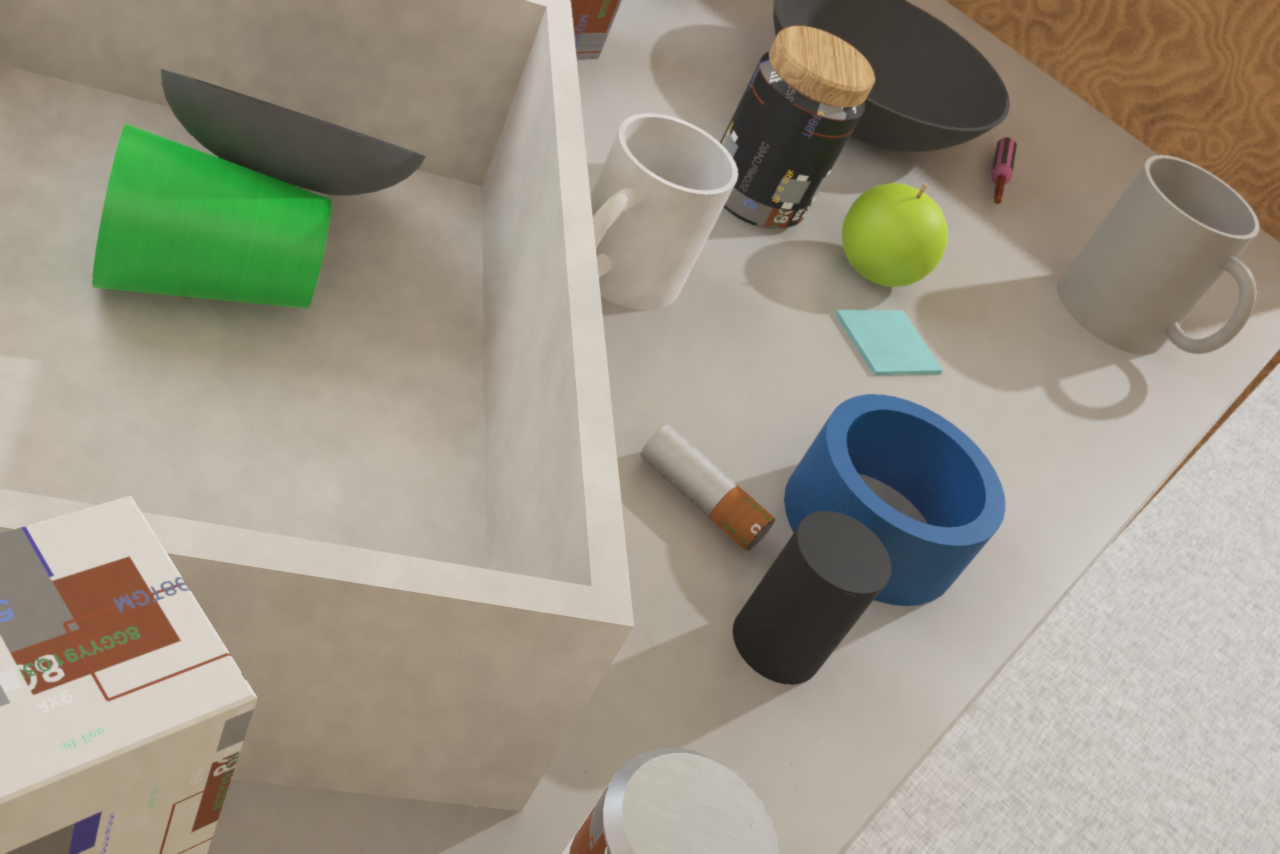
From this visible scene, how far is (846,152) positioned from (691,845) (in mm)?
685

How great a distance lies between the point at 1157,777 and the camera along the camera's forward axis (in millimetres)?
2031

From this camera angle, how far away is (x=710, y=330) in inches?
30.61

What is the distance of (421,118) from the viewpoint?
0.752 metres

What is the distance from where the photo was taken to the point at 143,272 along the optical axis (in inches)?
23.51

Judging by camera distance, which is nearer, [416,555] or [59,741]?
[59,741]

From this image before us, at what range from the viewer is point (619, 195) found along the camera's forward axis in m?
0.705

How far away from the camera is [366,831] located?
0.497 metres

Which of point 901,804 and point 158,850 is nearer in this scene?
point 158,850

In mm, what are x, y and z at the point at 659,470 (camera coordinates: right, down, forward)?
(9, 21, 673)

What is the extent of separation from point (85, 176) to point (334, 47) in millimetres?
140

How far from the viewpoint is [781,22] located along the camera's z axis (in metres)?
0.959

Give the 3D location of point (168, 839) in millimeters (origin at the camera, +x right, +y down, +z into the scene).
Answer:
(-101, 88, 297)

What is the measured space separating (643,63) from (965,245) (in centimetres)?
25.4

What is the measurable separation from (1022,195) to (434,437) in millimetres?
574

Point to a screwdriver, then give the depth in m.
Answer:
[1003, 165], 1.023 m

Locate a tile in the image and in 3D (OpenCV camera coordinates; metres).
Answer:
(888, 342), at (0.148, -0.050, 0.828)

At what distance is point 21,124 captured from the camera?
68.3 centimetres
